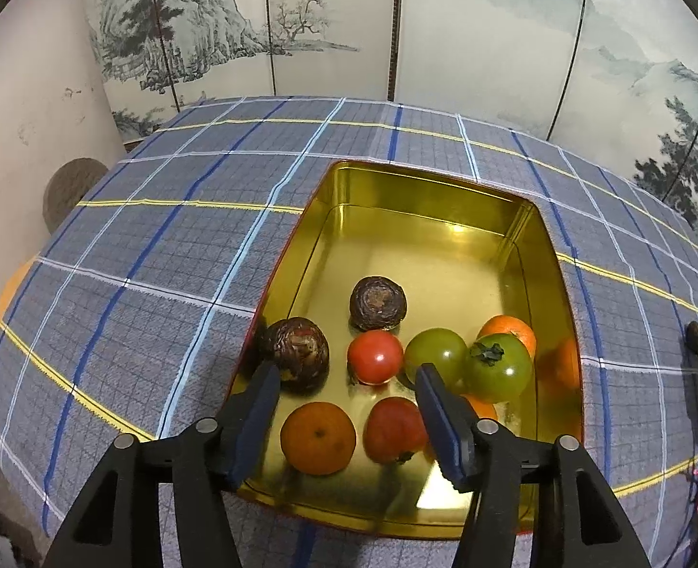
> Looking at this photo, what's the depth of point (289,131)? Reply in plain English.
36.9 centimeters or so.
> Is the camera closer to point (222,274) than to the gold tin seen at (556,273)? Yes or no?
No.
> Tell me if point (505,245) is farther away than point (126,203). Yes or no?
No.
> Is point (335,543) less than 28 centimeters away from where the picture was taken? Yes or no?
Yes.
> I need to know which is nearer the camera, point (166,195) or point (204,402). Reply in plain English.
Going with point (204,402).
